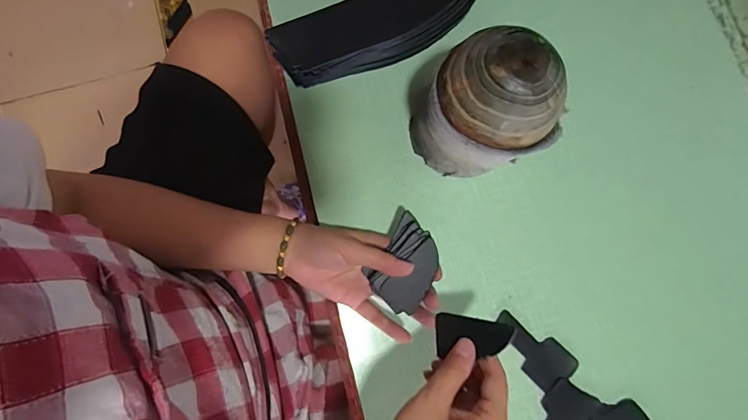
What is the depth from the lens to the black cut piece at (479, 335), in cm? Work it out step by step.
Edge pixels: (435, 333), (514, 333)
Physical span parallel to the image plane ~ 6.4 cm
Span in pixels = 514 - 435 = 79 px
Focal length ~ 420 px
Depth = focal length * physical span / span in pixels = 420 * 6.4 / 79 = 34.0 cm
